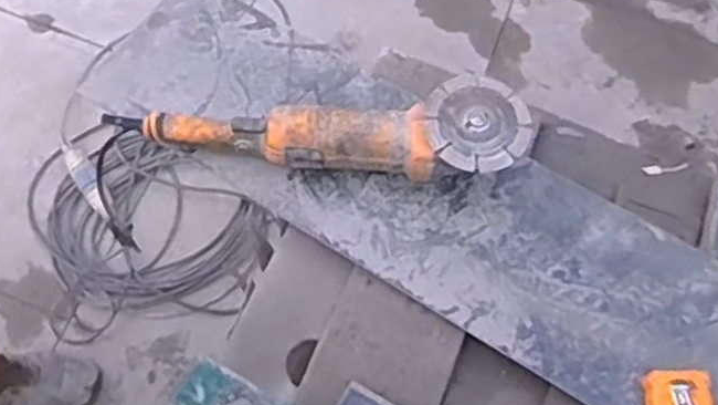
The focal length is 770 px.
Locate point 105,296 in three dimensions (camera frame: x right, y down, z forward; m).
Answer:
(-0.503, 0.182, 1.546)

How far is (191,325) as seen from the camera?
1.54 m

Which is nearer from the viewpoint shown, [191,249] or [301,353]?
[301,353]

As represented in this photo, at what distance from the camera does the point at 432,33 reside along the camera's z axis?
187.2cm

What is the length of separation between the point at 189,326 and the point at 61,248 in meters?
0.31

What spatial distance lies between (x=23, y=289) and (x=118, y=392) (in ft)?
0.96

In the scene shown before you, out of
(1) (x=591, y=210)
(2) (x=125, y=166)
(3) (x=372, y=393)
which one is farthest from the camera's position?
(2) (x=125, y=166)

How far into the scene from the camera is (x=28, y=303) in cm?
156.0

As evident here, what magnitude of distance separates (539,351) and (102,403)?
99.7cm

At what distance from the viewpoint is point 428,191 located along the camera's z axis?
840 millimetres

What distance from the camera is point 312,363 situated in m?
0.79

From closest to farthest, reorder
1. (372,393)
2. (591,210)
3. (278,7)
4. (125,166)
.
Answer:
1. (372,393)
2. (591,210)
3. (125,166)
4. (278,7)

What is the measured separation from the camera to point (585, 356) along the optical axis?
2.577 feet

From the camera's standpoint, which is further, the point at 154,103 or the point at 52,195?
the point at 52,195

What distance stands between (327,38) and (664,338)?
1233 millimetres

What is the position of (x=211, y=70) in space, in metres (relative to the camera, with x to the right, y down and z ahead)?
(-0.172, -0.154, 0.888)

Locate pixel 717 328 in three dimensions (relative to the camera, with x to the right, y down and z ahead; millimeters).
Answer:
(367, 127, 807)

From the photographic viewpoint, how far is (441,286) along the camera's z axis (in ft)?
2.63

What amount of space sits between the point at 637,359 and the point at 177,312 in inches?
39.17

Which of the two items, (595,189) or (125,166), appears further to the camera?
(125,166)

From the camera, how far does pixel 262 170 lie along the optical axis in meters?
0.83

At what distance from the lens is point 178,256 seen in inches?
65.12

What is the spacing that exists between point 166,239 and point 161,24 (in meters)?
0.81
